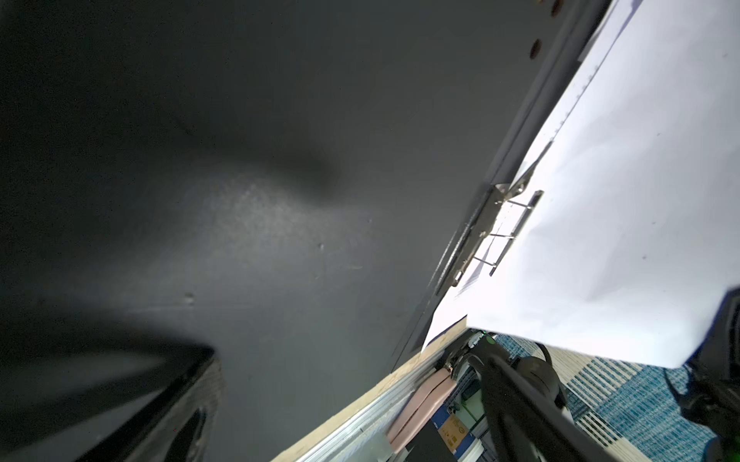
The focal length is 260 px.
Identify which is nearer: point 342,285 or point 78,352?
point 78,352

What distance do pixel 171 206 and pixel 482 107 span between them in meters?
0.123

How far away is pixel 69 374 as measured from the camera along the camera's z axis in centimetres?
7.1

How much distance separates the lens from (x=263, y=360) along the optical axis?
0.390 feet

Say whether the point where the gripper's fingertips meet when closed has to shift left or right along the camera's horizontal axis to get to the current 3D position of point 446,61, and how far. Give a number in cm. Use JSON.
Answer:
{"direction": "right", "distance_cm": 3.1}

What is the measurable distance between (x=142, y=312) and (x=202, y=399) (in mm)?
32

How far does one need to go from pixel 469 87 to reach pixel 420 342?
0.229 m

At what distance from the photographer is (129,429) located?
6.3 cm

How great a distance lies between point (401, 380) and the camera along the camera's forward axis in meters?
0.311

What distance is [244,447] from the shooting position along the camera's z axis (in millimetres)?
151

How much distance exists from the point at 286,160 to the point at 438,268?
143 mm

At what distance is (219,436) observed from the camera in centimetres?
12.9

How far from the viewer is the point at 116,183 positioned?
0.056m

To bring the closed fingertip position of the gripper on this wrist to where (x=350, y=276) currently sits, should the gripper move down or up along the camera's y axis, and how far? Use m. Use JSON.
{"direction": "up", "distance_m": 0.028}

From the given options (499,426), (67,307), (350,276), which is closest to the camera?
(67,307)

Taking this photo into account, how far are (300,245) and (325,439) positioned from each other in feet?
0.744

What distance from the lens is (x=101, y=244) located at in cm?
6.1

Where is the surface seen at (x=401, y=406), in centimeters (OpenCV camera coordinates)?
(6.7, 27.3, 41.3)

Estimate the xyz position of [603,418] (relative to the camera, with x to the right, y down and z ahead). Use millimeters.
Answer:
(579, 429, 612)

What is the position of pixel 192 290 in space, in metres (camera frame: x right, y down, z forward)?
(-0.052, 0.019, 0.080)

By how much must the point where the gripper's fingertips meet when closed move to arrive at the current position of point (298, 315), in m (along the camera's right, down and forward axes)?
(-0.027, -0.013, 0.022)

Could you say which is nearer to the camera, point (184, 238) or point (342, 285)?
point (184, 238)

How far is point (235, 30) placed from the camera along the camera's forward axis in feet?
0.177

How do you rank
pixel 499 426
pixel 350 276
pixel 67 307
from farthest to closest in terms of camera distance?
pixel 350 276, pixel 499 426, pixel 67 307

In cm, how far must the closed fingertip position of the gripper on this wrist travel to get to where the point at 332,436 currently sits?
20.7

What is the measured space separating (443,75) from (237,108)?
71 millimetres

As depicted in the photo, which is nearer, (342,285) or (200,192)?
(200,192)
